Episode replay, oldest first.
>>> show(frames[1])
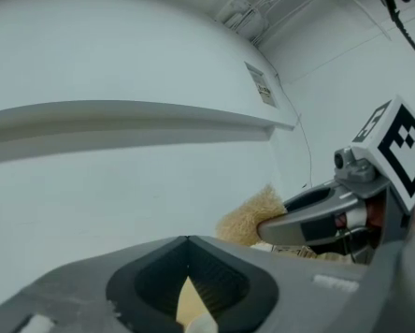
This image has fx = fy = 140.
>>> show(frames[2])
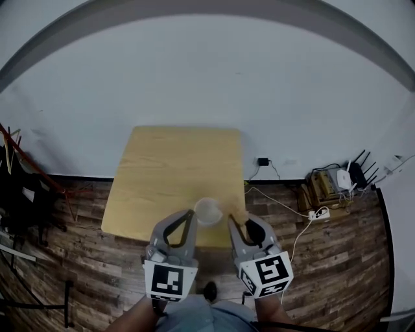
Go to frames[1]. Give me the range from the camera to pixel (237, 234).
~16.5 cm.

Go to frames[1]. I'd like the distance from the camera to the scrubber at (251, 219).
~15.8 cm.

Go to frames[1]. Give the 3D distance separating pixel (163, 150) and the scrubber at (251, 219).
~63.9 cm.

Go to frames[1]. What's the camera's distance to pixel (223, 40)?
~122.4 cm.

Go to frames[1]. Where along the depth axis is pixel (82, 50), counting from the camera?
~37.1 cm.

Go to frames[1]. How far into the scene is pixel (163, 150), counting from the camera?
~71.2 cm.

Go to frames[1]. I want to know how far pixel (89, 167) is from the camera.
~46.5 cm.

